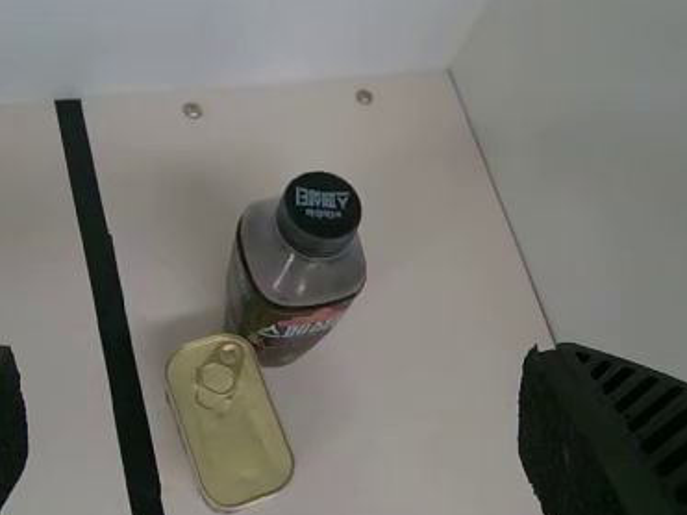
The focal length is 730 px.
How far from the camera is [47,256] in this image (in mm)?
483

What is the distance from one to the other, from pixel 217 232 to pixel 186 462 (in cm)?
16.5

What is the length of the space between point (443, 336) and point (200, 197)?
0.203 metres

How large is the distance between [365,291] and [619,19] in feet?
0.781

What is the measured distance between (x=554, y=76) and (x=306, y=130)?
0.617ft

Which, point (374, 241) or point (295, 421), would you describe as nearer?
point (295, 421)

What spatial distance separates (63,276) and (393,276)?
23.1 cm

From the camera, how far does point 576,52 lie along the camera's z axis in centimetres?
49.1

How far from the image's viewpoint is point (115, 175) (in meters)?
0.523

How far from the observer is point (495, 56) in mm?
579

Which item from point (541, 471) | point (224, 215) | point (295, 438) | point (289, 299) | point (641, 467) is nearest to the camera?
point (641, 467)

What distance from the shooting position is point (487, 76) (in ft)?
1.939

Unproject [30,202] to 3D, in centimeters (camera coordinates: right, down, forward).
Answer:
(-21.5, -3.7, 49.7)

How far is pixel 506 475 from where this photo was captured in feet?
1.622

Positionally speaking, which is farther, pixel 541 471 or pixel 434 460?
pixel 434 460

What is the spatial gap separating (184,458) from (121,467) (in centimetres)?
3.8

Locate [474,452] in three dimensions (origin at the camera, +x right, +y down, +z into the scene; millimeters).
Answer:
(91, 135, 496)

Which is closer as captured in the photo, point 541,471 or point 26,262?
point 541,471

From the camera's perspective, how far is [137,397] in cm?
45.6

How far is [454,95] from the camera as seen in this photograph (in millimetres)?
636

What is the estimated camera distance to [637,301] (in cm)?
46.9

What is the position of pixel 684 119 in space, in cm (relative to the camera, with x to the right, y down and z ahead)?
(19.0, -7.6, 41.7)

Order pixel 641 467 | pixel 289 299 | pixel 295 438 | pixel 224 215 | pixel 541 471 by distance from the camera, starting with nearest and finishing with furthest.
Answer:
pixel 641 467 → pixel 541 471 → pixel 289 299 → pixel 295 438 → pixel 224 215
